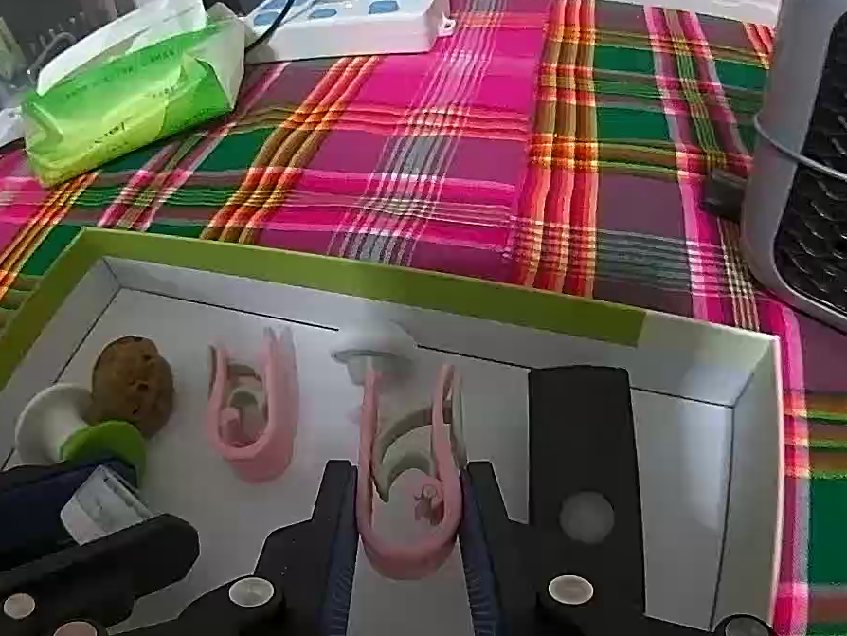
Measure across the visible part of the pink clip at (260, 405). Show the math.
True size ≈ 2.7 cm
Edges: (208, 403), (298, 407)
Size in pixels = √((298 − 208)² + (407 − 403)²) = 90 px
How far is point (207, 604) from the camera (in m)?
0.074
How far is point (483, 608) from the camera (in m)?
0.084
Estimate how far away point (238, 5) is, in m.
0.345
